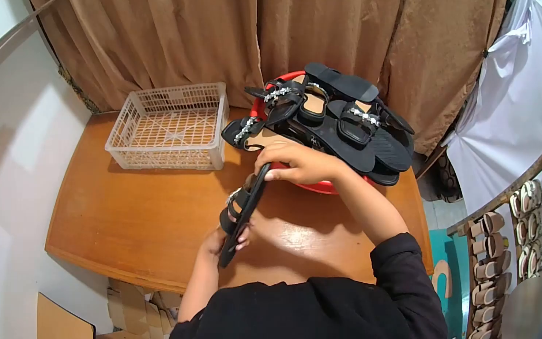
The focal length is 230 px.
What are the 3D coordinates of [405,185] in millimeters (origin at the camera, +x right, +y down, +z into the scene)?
(514, 67, 750)

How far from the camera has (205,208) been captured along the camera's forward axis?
698 millimetres

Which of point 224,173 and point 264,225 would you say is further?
point 224,173

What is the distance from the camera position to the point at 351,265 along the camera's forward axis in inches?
23.94

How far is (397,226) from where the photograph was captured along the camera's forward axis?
33.9 centimetres

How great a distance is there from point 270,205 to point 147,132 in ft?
1.978

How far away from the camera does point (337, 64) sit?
77.4cm

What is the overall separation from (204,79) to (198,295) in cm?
73.6

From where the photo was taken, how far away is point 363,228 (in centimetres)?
37.0

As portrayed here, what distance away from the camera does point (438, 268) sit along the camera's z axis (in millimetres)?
699

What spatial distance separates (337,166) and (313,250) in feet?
1.268

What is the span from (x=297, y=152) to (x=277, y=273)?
0.404 metres

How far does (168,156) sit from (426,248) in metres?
0.982

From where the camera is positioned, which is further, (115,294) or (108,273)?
(115,294)

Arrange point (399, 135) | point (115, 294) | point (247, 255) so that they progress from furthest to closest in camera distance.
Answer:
point (115, 294)
point (247, 255)
point (399, 135)

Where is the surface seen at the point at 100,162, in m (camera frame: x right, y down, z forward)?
(-0.751, -0.020, 0.786)

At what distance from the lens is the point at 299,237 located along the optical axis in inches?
26.29

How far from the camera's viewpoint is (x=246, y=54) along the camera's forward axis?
0.683 meters

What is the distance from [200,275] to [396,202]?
682 millimetres

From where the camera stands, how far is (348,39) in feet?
2.073

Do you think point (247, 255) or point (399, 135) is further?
point (247, 255)

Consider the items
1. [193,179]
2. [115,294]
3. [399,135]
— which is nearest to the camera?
[399,135]

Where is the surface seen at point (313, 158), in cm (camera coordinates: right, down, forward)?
(6.7, -1.7, 34.6)
